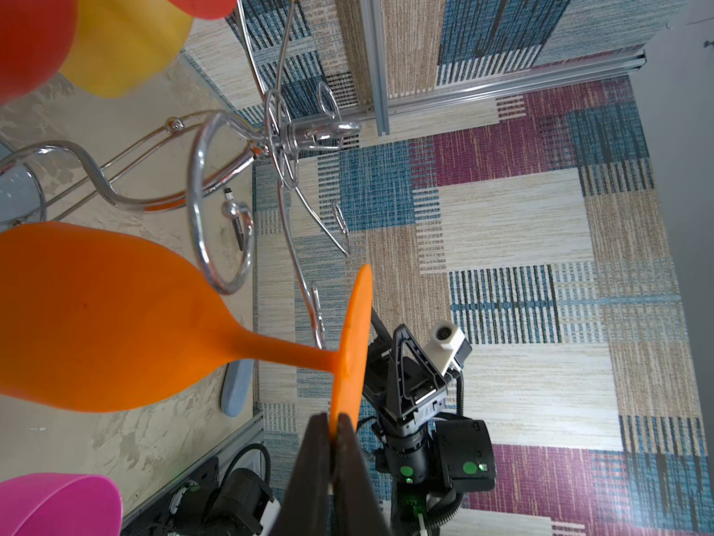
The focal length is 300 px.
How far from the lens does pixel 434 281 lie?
2.454 feet

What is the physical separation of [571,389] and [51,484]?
823 millimetres

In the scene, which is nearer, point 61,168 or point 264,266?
point 61,168

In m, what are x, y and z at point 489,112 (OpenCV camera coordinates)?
(0.326, -0.364, 0.770)

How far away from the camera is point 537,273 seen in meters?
0.710

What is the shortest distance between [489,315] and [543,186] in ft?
1.008

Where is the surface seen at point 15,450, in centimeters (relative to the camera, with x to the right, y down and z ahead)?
(-34.3, 17.1, 27.5)

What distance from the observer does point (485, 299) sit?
72.4 cm

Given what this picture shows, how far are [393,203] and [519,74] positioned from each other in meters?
0.400

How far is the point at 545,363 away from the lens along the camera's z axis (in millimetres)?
691

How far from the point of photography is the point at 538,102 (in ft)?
2.472

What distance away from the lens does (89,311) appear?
91 millimetres

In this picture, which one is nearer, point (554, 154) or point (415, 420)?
point (415, 420)

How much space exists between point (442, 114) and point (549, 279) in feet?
1.495

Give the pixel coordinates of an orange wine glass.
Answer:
(71, 315)

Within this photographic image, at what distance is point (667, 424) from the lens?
25.48 inches

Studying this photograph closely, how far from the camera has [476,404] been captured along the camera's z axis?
2.326 feet

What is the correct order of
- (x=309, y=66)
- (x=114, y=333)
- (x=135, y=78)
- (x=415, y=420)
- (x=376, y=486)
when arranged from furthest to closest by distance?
(x=309, y=66) > (x=415, y=420) > (x=135, y=78) > (x=114, y=333) > (x=376, y=486)
